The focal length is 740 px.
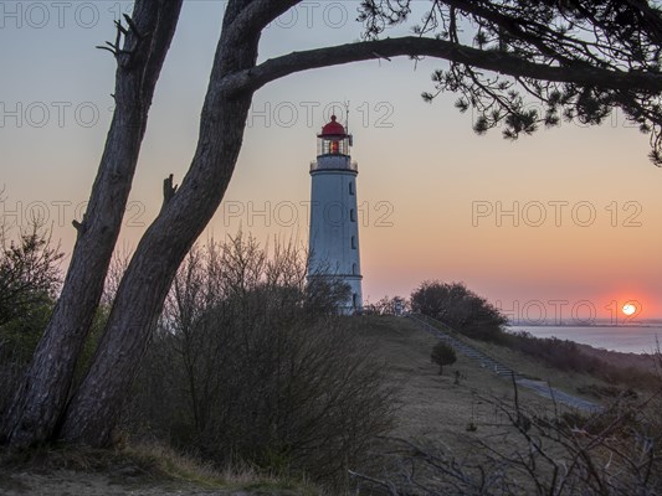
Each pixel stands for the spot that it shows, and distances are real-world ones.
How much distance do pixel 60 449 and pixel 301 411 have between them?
7.95 meters

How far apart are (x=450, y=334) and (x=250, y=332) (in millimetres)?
36272

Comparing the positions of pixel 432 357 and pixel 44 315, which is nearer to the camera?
pixel 44 315

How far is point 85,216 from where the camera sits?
8.97 meters

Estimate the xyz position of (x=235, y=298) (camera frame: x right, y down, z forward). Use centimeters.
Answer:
(-209, 110, 1617)

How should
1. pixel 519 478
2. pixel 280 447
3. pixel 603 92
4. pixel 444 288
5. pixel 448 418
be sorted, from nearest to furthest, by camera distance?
pixel 603 92 < pixel 280 447 < pixel 519 478 < pixel 448 418 < pixel 444 288

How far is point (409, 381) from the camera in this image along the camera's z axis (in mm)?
35278

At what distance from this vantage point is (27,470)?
7.56 m

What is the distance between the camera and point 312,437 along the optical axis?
1521cm

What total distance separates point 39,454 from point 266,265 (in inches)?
384

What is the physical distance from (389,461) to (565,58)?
31.6 feet

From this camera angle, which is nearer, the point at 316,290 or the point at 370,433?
the point at 370,433

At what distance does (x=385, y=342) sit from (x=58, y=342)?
38.1 metres

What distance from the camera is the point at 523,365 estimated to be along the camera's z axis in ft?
158

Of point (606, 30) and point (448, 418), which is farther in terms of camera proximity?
point (448, 418)

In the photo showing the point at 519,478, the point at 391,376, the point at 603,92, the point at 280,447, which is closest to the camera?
the point at 603,92

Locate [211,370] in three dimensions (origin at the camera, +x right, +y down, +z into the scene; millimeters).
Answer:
(-2469, 2535, 15355)

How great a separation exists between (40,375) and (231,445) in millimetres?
6673

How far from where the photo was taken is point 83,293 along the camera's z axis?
8549 millimetres

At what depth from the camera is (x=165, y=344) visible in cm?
1582

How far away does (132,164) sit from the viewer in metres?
9.07

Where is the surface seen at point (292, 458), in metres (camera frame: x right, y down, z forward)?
(-0.76, 4.16, 14.63)

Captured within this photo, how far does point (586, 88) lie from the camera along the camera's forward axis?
983 centimetres
